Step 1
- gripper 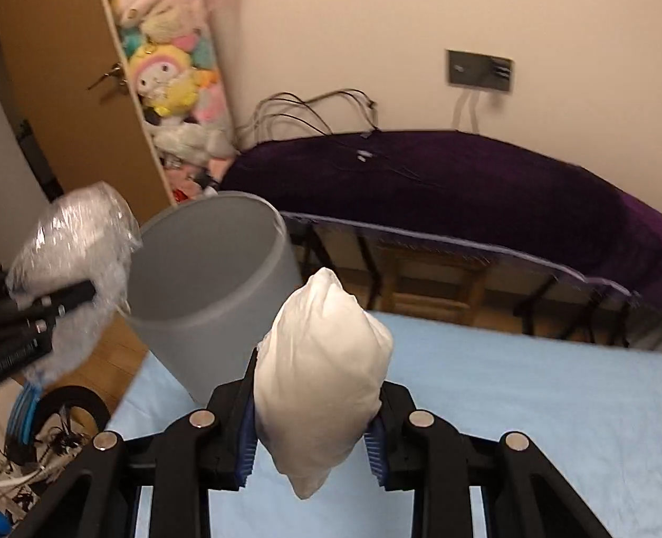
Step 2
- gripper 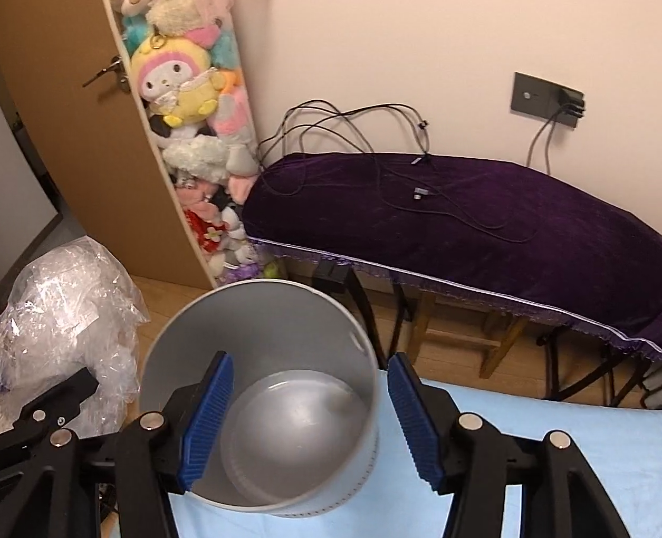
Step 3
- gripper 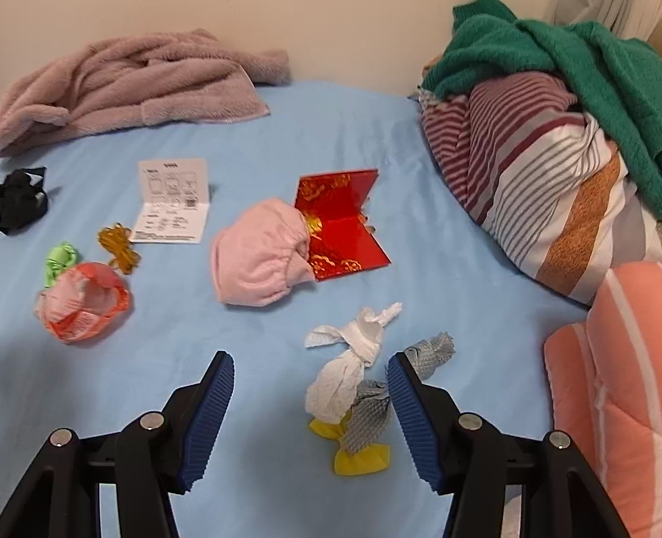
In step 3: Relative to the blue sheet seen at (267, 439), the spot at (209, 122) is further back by 26cm.
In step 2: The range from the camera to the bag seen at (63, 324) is 11cm.
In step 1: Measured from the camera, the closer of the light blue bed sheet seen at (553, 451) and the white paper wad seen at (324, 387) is the white paper wad.
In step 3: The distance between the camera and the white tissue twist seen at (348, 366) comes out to 26cm.
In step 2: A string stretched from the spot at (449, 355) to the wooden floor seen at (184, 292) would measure 114cm.
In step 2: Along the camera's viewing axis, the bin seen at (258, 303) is 34cm out.
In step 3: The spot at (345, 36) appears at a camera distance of 57cm.
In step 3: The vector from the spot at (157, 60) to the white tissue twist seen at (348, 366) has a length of 64cm.
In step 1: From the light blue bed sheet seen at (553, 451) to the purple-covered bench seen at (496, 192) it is 50cm.
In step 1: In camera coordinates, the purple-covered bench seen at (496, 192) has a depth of 60cm.
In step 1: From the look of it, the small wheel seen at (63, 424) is 65cm from the camera.
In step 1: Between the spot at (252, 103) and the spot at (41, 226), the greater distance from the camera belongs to the spot at (252, 103).
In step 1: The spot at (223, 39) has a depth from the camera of 72cm.
